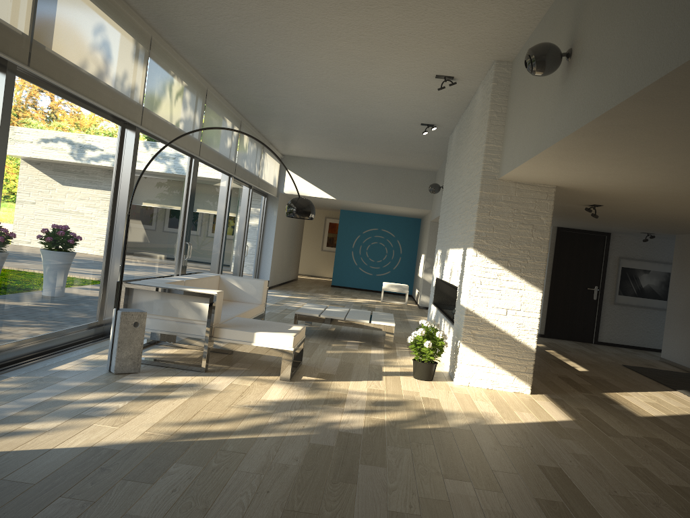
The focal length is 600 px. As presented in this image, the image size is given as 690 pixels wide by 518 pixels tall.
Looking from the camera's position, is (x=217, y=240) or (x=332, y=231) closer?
(x=217, y=240)

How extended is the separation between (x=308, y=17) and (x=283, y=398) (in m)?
3.14

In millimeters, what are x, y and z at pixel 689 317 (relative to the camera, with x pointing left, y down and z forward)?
(-4908, 939, 8508)

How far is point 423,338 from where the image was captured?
18.5 feet

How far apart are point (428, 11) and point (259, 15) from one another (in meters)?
1.50

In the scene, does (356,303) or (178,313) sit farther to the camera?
(356,303)

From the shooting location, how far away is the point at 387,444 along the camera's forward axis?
3605 mm

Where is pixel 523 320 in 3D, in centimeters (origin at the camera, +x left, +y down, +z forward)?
(-166, 64, 555)

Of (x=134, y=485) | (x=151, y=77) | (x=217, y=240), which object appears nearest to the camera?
(x=134, y=485)

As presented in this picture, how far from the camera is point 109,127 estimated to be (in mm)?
5559

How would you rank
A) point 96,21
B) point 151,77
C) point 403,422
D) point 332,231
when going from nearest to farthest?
point 403,422
point 96,21
point 151,77
point 332,231

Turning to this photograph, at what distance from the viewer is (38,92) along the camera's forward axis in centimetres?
441

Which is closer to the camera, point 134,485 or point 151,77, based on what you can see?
point 134,485

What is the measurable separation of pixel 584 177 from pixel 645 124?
1.88m

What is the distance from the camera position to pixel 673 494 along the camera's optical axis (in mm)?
3348

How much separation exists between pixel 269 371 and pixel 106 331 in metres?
1.80

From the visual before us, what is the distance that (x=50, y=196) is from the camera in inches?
186

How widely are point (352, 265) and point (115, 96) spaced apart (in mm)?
11898

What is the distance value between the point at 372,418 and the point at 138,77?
12.7 feet

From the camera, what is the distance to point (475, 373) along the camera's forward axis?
5584mm

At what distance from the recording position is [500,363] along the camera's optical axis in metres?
5.57

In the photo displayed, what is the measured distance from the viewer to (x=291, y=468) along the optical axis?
120 inches

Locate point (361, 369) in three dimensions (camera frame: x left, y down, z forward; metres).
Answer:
(-0.16, 1.14, 5.78)
